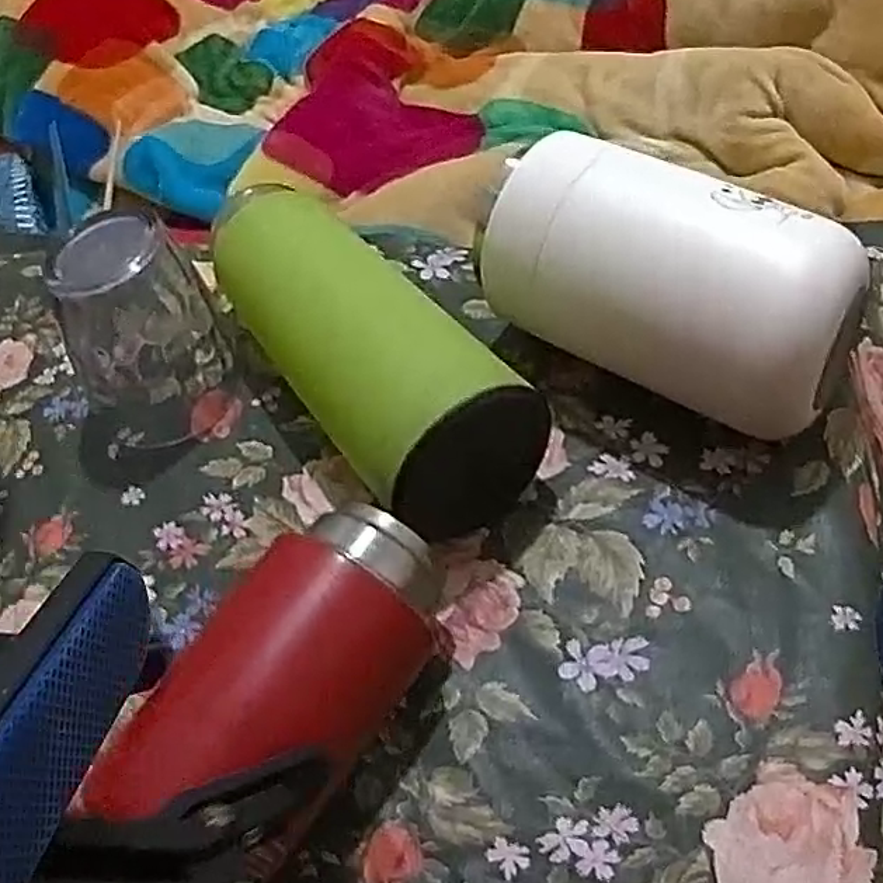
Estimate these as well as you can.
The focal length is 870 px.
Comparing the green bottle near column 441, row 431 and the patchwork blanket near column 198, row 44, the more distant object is the patchwork blanket.
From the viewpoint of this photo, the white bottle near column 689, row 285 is 28.8 cm away.
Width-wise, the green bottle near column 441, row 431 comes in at 5.9 cm.
